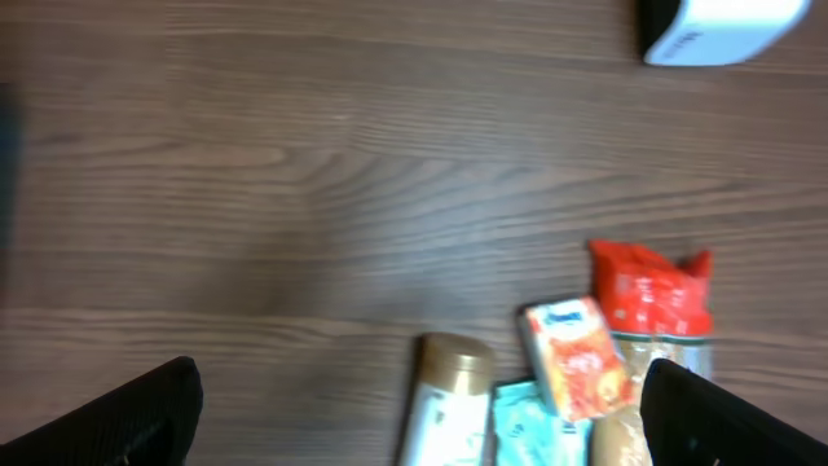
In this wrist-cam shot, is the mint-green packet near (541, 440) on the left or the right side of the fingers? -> right
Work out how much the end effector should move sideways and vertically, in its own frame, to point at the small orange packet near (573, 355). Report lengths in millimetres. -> right 107, down 125
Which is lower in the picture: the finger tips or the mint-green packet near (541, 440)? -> the mint-green packet near (541, 440)
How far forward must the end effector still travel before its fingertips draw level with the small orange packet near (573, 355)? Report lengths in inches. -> 5.8
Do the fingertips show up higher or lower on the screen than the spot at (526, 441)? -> higher
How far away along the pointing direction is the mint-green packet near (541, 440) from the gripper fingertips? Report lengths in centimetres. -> 12.5
